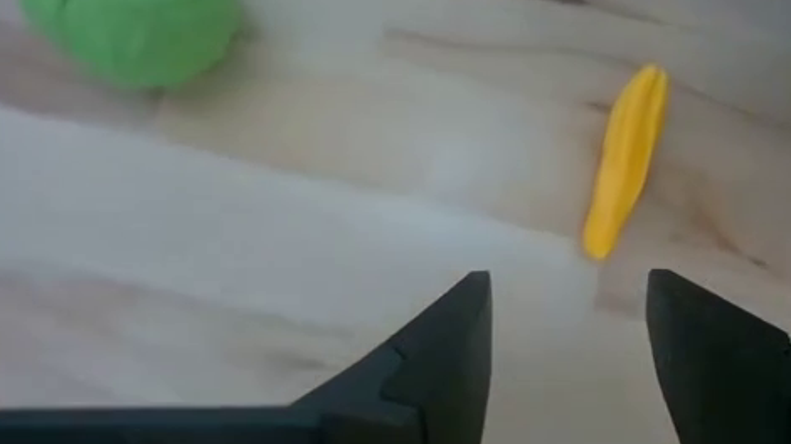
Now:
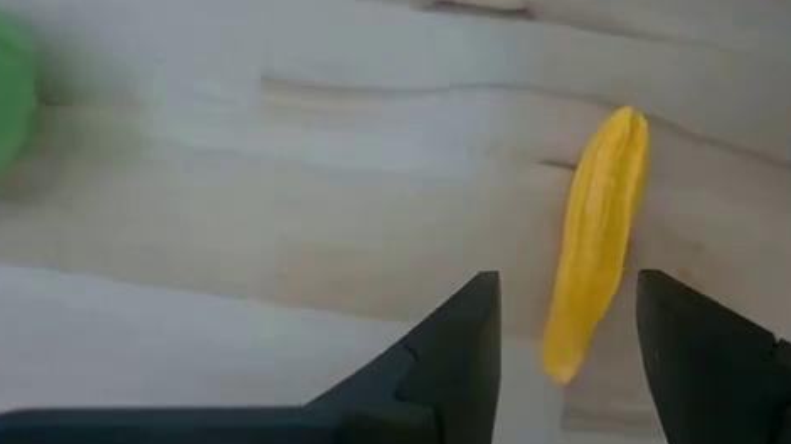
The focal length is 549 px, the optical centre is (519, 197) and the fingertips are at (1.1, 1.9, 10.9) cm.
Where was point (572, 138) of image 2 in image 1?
[609, 88]
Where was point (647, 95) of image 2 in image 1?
[666, 62]
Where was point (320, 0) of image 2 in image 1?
out of view
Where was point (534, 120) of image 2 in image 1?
[582, 74]
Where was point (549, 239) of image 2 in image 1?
[590, 159]
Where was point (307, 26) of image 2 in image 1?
out of view
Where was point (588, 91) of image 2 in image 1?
[624, 57]
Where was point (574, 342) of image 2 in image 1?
[608, 231]
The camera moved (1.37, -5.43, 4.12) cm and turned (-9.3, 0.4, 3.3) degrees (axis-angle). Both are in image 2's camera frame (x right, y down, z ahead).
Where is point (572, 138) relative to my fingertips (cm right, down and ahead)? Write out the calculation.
Match in image 1: (609, 88)
Lens distortion: small
Corrected for the turn = (609, 88) rotated by (9.3, -0.4, -3.3) degrees = (600, -14)
Disparity in y = -14 - 138 = -152 px
Pixels from centre = -14 - 197 = -211 px
Depth = (focal length · move down - pixels from centre · move ahead) / disparity = (549 · (-5.43) - (-211) · 4.12) / (-152) = (-2981.07 - (-869.32)) / (-152) = -2111.75 / (-152) = 13.9 cm
Right of the camera = (x - centre x) · depth / focal length = (572 - 519) · 13.9 / 549 = 1.3 cm
Down from the camera = (y - centre y) · depth / focal length = (138 - 197) · 13.9 / 549 = -1.5 cm
Offset = (right, down, depth) - fingertips = (1.3, -1.5, 13.9) - (1.1, 1.9, 10.9) = (0.2, -3.4, 3.0) cm
Would closing now pinch that exact spot? no
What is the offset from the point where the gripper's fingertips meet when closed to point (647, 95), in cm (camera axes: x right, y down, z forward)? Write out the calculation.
Match in image 1: (666, 62)
Lens distortion: small
Corrected for the turn = (666, 62) rotated by (9.3, -0.4, -3.3) degrees = (659, -46)
Disparity in y = -46 - 95 = -141 px
Pixels from centre = -46 - 197 = -243 px
Depth = (focal length · move down - pixels from centre · move ahead) / disparity = (549 · (-5.43) - (-243) · 4.12) / (-141) = (-2981.07 - (-1001.16)) / (-141) = -1979.91 / (-141) = 14.0 cm
Right of the camera = (x - centre x) · depth / focal length = (647 - 519) · 14.0 / 549 = 3.3 cm
Down from the camera = (y - centre y) · depth / focal length = (95 - 197) · 14.0 / 549 = -2.6 cm
Offset = (right, down, depth) - fingertips = (3.3, -2.6, 14.0) - (1.1, 1.9, 10.9) = (2.2, -4.5, 3.1) cm
Would closing now pinch that exact spot? no
